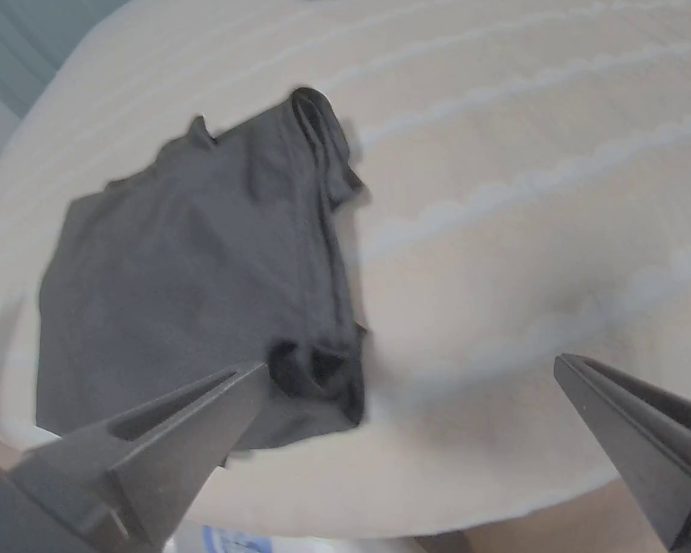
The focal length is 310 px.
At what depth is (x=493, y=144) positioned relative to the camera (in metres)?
0.160

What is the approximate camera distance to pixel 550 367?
0.392 ft

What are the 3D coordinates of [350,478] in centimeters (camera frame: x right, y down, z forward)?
(-0.1, 9.4, 13.9)

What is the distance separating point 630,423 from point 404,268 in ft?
0.388

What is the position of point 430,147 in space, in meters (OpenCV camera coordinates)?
(0.051, -0.077, 0.174)

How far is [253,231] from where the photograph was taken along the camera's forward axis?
18.5 centimetres

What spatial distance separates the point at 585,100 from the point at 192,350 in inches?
11.29

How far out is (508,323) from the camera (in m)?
0.132

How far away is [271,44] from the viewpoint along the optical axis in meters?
0.278

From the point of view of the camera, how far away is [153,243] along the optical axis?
20.9cm

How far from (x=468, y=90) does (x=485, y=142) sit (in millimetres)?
50

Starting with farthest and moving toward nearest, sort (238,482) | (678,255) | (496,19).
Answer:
(496,19), (238,482), (678,255)

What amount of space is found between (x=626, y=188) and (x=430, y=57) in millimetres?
173

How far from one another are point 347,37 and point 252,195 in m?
0.184

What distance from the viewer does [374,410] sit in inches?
5.60

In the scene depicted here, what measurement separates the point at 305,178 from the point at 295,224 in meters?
0.027

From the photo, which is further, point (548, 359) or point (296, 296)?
point (296, 296)

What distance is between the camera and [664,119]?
11.9cm

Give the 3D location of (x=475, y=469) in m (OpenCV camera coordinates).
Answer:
(0.052, 0.086, 0.122)

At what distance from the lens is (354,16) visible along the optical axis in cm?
25.3

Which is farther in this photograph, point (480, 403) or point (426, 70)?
point (426, 70)

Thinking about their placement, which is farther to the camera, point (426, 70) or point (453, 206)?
point (426, 70)

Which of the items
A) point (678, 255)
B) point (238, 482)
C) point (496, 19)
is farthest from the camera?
point (496, 19)
